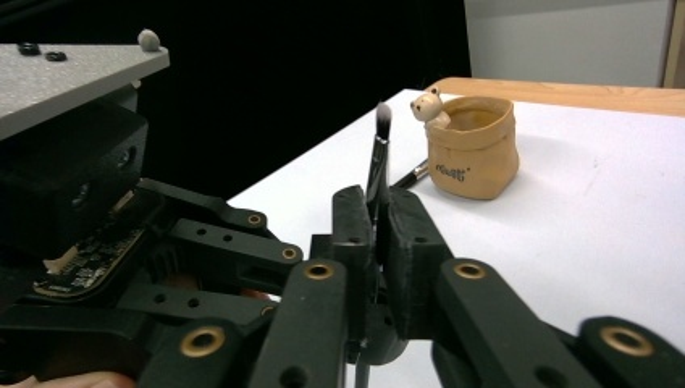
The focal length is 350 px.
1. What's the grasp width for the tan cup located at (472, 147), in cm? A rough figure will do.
about 7 cm
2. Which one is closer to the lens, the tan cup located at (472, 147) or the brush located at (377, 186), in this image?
the brush
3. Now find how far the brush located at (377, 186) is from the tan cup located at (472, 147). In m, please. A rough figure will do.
about 0.22 m
